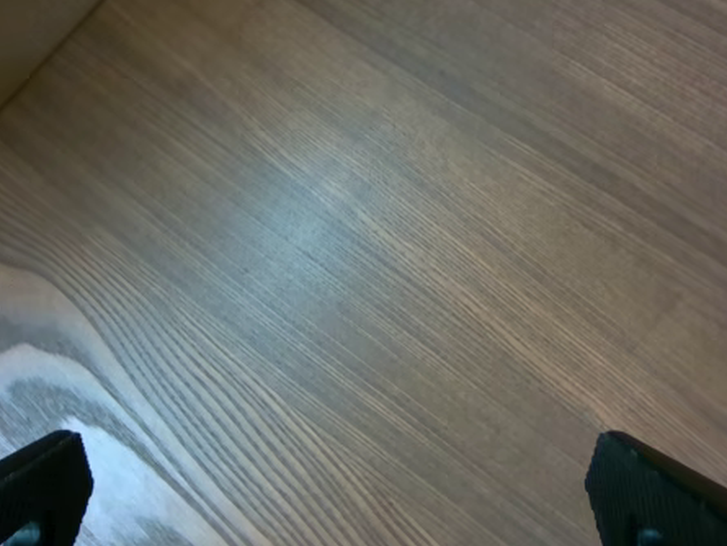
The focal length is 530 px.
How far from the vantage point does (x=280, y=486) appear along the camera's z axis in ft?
1.125

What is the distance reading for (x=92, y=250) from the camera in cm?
37.6

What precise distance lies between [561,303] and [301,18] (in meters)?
0.278

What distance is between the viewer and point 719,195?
0.356 meters

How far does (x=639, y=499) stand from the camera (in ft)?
0.269

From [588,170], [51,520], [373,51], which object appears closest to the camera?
[51,520]

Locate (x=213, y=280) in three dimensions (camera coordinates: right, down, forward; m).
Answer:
(-0.105, 0.005, 0.367)

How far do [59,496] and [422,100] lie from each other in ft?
1.140

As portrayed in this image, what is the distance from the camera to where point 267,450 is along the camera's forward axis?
347 mm

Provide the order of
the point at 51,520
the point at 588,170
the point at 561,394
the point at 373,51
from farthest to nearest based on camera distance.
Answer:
the point at 373,51 → the point at 588,170 → the point at 561,394 → the point at 51,520

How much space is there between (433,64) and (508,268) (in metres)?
0.157

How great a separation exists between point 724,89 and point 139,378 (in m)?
0.448

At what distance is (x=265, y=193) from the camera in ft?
1.230

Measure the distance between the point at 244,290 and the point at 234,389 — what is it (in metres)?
0.068

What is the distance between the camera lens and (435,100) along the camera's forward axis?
0.379 metres

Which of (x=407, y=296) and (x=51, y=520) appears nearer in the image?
(x=51, y=520)

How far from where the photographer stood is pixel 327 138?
1.243ft

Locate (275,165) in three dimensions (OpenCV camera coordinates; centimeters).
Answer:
(-6.3, -7.7, 37.8)

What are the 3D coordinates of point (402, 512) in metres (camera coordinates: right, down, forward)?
(0.024, 0.151, 0.336)

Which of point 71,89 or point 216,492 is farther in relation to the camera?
point 71,89

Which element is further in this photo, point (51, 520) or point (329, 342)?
point (329, 342)

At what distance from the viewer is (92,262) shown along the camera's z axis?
37.5 cm

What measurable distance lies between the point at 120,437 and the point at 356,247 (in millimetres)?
206
